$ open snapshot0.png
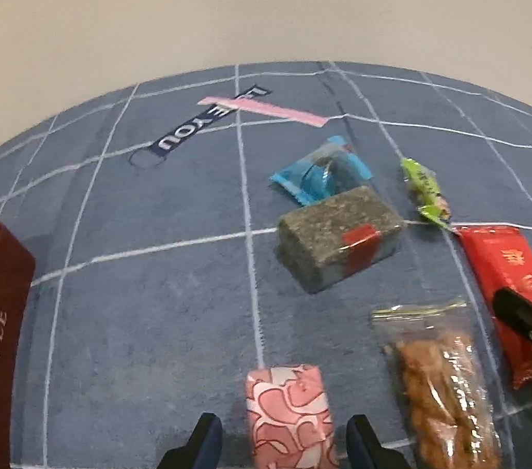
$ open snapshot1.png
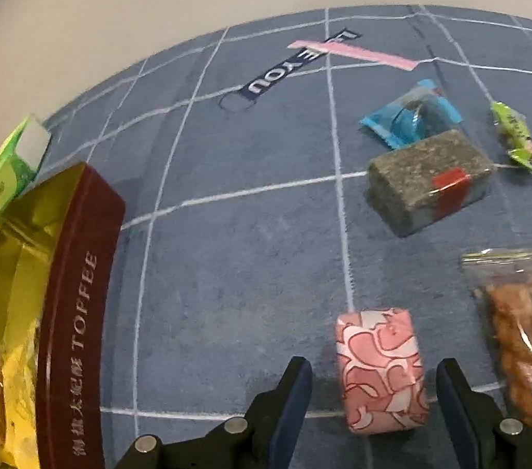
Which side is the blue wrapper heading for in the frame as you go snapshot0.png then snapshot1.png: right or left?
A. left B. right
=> B
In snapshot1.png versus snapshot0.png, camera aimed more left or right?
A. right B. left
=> B
